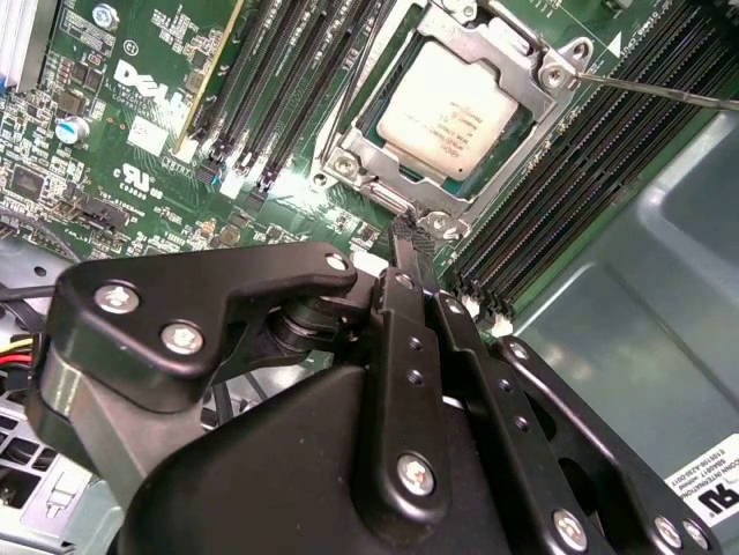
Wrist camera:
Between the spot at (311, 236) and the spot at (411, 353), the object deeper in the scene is the spot at (311, 236).
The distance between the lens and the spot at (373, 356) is 9.1 cm.
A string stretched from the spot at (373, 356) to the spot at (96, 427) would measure 4.8 cm.
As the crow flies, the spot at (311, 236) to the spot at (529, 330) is 11.4 cm.
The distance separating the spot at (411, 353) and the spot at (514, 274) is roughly 13.8 cm.
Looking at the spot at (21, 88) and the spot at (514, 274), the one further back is the spot at (514, 274).
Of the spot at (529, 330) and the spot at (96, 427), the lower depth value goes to the spot at (96, 427).
